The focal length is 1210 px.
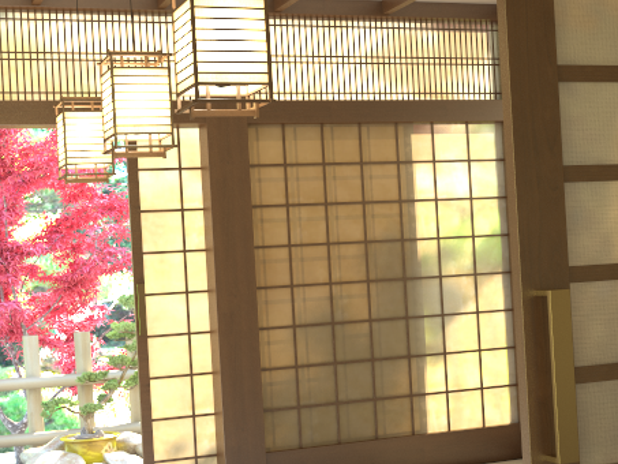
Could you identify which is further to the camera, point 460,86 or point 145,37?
point 460,86

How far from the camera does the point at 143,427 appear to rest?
723 centimetres

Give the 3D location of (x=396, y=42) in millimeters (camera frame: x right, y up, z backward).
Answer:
(564, 1215, -7792)

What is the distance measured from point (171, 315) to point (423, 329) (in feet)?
5.36

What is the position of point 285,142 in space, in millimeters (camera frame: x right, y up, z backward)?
(-141, 552, -7509)

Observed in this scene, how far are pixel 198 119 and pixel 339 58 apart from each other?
3.40 feet

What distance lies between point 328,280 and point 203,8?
171 inches

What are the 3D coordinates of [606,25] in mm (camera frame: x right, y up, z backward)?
(543, 377, -2192)

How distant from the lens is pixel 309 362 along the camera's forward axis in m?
7.50

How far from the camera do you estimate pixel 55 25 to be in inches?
278

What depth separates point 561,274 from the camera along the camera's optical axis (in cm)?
213

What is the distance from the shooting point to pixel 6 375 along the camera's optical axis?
513 inches

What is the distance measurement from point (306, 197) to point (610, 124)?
17.7 ft

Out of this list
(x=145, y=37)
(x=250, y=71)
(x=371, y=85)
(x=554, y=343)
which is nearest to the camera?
(x=554, y=343)

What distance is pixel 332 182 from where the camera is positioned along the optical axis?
24.9 ft

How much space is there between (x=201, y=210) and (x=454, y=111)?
1773 millimetres

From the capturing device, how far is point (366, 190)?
7678mm

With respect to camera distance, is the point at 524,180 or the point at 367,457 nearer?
the point at 524,180

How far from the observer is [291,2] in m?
7.19

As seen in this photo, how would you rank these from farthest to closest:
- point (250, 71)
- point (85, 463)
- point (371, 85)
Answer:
point (85, 463) > point (371, 85) > point (250, 71)

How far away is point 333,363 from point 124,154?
3.31 metres

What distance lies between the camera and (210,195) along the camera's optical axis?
724 centimetres
